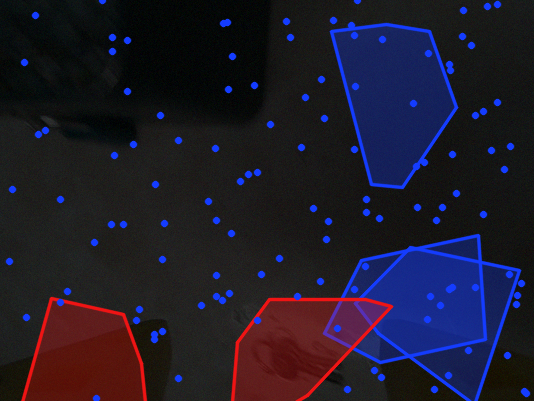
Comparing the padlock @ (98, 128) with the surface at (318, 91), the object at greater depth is the padlock @ (98, 128).
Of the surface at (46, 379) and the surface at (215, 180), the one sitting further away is the surface at (215, 180).
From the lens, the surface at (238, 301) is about 163 millimetres away.
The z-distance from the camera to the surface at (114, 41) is 85 millimetres.
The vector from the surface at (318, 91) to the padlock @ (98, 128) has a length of 102 millimetres.
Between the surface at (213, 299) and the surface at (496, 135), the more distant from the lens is the surface at (213, 299).
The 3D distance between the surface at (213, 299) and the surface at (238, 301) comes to 14 millimetres.
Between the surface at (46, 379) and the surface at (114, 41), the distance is 73 millimetres.
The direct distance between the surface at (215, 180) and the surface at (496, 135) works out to 110 millimetres.
